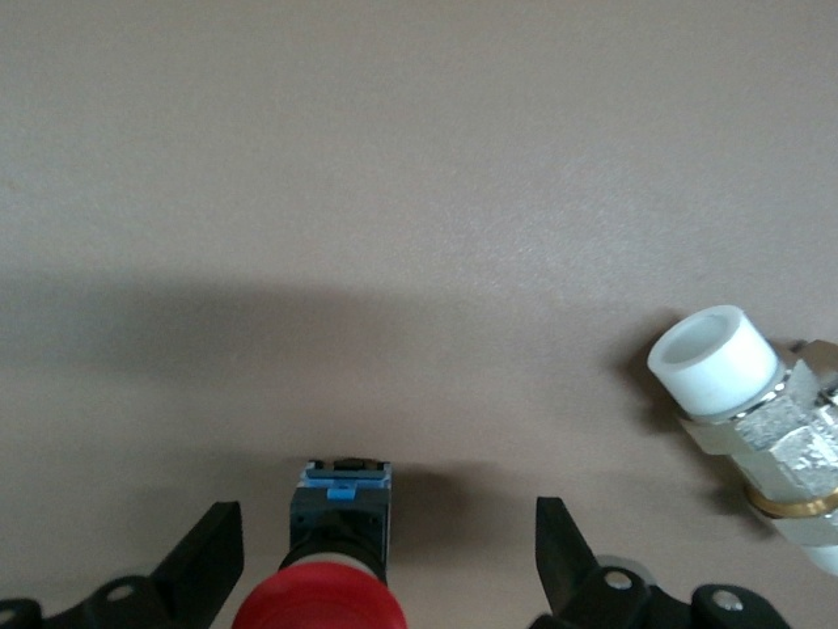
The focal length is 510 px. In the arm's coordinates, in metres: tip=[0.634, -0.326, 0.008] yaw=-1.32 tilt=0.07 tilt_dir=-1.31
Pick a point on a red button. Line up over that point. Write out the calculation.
Red button: pixel (334, 578)
Going straight down, the gripper lands at: (391, 512)
Error right in the picture: about -0.012 m
Error up in the picture: about 0.010 m, ignoring height (the point only appears below the landing spot because of the viewpoint)
Picture right, in the arm's axes = (cos(yaw), sin(yaw)) = (cos(-1.32), sin(-1.32)) = (0.248, -0.969)
Picture up, in the arm's axes = (-sin(yaw), cos(yaw)) = (0.969, 0.248)
Move = error right * picture right + error up * picture up = -0.012 * (0.248, -0.969) + 0.010 * (0.969, 0.248) = (0.007, 0.014) m
Goal = tip + move = (0.634, -0.326) + (0.007, 0.014) = (0.641, -0.312) m
Distance to move = sqrt(0.007^2 + 0.014^2) = 0.016 m
Lined up before the move (within 0.02 m)? 0.016 < 0.02, so yes
